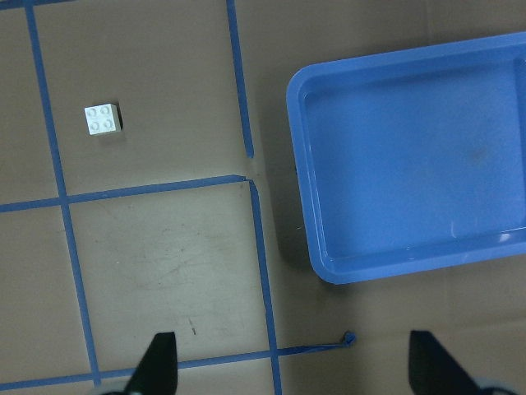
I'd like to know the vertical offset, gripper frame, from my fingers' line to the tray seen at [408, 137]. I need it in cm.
up by 10
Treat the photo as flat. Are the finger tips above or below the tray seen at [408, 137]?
below
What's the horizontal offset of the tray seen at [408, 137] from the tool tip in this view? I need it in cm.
right by 17
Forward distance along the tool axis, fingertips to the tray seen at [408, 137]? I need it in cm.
34
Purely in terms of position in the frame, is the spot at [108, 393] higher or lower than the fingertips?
lower
